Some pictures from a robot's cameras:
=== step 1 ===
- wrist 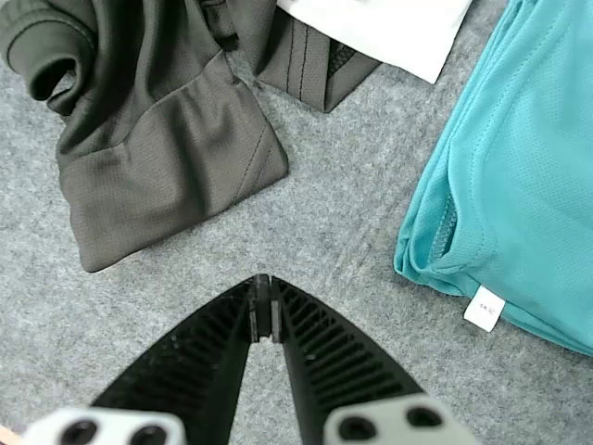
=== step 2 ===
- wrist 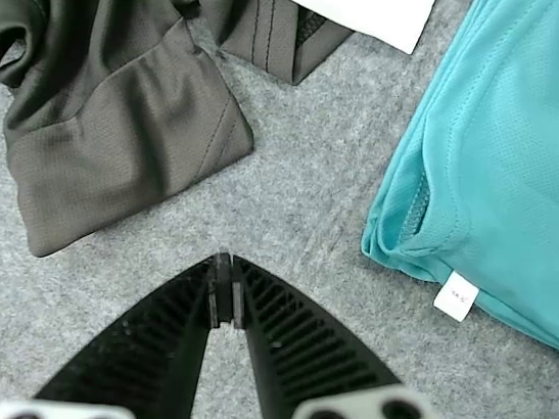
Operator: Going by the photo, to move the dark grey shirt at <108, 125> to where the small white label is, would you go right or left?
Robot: right
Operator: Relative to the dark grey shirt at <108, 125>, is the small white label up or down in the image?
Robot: down
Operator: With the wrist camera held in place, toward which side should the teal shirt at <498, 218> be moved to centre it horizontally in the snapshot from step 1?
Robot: left
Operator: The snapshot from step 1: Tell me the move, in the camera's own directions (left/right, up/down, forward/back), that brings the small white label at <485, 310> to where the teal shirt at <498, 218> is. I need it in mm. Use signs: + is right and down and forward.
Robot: (2, -40, -8)
